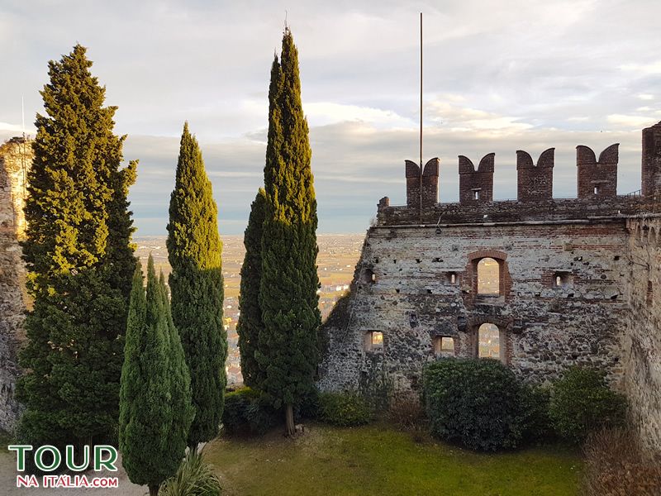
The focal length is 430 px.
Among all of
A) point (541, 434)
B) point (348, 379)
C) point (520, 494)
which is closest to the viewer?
point (520, 494)

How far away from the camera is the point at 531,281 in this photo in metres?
13.4

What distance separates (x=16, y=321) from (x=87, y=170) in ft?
22.6

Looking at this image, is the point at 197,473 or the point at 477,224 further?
the point at 477,224

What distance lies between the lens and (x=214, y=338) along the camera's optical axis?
12.0 meters

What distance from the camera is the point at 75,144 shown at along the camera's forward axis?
1158 centimetres

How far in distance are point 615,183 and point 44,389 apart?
17078 millimetres

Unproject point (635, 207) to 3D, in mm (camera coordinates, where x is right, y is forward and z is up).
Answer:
(8832, 12367, 1183)

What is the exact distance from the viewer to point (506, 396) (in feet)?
40.4

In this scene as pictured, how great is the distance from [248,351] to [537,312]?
955 cm

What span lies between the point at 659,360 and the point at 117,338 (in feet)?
44.4

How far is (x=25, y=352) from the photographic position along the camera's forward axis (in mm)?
11648

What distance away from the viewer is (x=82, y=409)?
1127 centimetres

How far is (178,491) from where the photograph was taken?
9.84 metres

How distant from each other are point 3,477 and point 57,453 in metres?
2.01

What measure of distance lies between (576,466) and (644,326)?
4.06m

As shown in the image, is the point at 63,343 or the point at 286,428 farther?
the point at 286,428

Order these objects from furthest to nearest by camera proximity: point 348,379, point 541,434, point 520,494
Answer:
point 348,379 → point 541,434 → point 520,494

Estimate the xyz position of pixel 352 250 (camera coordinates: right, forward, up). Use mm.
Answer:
(816, 15930, -108)

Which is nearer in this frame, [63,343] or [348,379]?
[63,343]

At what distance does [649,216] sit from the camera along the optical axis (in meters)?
10.3

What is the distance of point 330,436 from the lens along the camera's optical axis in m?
13.9

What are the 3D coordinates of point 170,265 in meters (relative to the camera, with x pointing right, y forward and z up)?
(-4.51, 12.06, -0.50)
